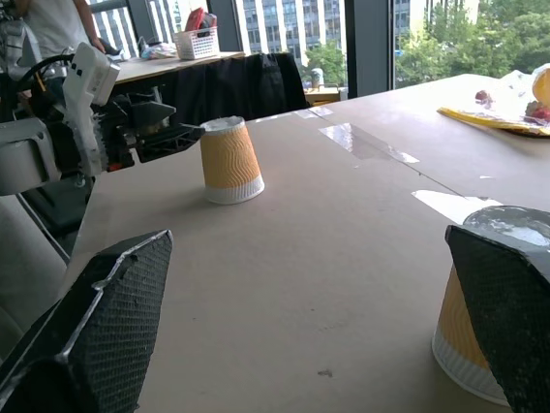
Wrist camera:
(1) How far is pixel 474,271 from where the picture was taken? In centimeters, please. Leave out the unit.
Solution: 8.9
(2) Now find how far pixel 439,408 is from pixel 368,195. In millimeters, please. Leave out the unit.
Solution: 246
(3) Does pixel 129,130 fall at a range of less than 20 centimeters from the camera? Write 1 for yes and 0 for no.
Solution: 0
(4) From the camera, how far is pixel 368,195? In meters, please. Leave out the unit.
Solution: 0.420
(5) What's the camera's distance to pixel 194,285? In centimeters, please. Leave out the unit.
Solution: 32.7
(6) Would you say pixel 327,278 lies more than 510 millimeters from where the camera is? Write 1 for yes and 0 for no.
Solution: 0
